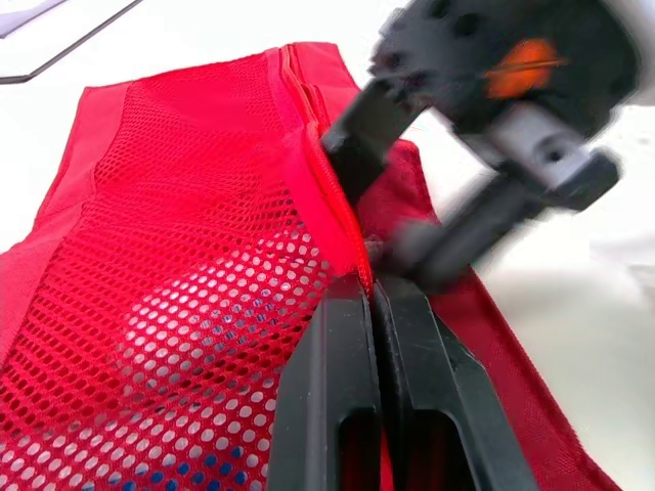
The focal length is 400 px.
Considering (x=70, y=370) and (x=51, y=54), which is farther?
(x=51, y=54)

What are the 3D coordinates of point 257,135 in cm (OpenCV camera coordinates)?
(-3.6, -5.7, 20.0)

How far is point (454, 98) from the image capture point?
0.094 m

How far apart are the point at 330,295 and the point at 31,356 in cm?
10.6

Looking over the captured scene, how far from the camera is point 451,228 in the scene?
10.7 centimetres

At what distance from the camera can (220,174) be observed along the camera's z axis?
0.180m

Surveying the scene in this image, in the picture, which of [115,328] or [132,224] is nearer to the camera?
[115,328]

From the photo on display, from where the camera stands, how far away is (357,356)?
6.3 cm

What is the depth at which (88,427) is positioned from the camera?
0.109 metres

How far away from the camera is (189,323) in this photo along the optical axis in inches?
4.87

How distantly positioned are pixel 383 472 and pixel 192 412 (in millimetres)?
62

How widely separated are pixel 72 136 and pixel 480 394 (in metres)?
0.267

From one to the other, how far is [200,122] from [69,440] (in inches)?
6.35

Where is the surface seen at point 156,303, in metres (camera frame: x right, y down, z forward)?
(-0.057, 0.018, 0.132)

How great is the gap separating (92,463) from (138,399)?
1.8 centimetres

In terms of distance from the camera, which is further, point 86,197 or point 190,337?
point 86,197

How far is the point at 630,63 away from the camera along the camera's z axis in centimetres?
8.3

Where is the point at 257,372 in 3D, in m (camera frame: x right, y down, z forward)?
(-0.020, 0.034, 0.111)

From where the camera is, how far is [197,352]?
4.64 inches

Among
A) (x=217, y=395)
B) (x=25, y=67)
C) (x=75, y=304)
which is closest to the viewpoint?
(x=217, y=395)

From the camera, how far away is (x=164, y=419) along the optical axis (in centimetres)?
10.7

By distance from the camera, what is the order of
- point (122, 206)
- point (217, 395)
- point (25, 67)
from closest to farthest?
point (217, 395) → point (122, 206) → point (25, 67)

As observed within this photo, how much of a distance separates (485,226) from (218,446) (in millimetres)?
87
